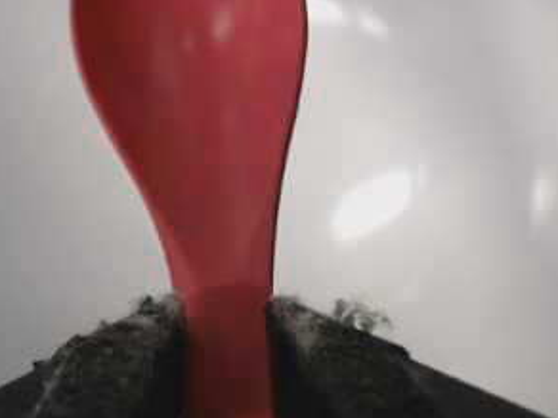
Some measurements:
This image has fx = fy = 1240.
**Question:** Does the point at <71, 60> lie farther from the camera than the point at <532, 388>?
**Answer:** yes

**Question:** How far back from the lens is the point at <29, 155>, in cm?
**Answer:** about 25.8 centimeters

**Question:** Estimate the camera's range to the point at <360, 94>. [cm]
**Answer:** about 25.5 centimeters

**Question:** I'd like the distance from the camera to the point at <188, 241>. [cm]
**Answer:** about 16.9 centimeters

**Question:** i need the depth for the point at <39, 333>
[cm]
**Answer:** about 25.1 centimeters

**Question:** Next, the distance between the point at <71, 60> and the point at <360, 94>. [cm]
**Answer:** about 6.0 centimeters

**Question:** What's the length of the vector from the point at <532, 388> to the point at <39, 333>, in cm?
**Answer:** about 9.9 centimeters

